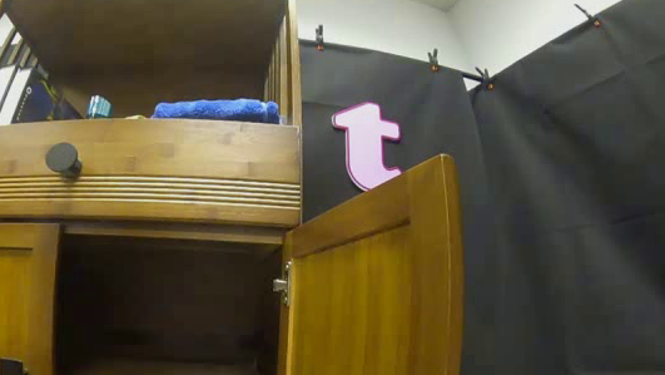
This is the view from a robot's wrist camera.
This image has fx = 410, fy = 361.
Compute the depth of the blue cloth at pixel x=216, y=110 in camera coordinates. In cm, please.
I'd estimate 57.9 cm.
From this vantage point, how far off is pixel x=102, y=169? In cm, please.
Looks like 45.4 cm.
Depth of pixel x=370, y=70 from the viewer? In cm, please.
Somewhere near 132.0 cm.
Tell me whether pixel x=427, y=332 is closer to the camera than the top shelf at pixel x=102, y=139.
yes
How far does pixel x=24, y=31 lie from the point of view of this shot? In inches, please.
Maybe 27.6 in.
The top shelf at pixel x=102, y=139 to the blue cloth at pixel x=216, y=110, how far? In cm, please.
Roughly 17.5 cm in a straight line.
